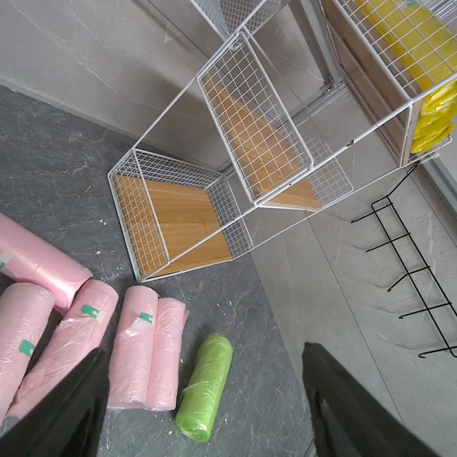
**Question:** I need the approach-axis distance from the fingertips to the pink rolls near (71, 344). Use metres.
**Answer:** The fingertips would draw even with the pink rolls near (71, 344) after a forward move of 0.121 m.

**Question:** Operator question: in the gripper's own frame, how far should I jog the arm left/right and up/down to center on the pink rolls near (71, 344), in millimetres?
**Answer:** To line the gripper up with the pink rolls near (71, 344) in its own frame, it should move 142 mm left and 142 mm down.

